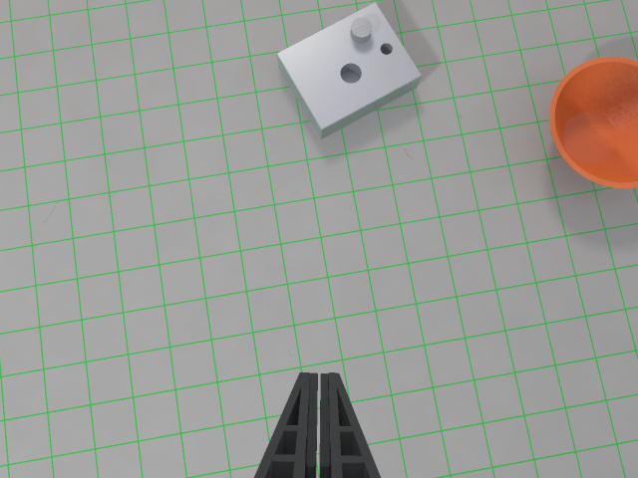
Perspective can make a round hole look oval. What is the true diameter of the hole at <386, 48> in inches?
0.3 inches.
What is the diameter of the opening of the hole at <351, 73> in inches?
0.6 inches.
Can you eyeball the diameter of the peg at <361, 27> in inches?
0.5 inches.
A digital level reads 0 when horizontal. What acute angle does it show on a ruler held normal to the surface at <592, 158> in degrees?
88°.
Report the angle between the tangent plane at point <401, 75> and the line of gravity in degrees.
90°.
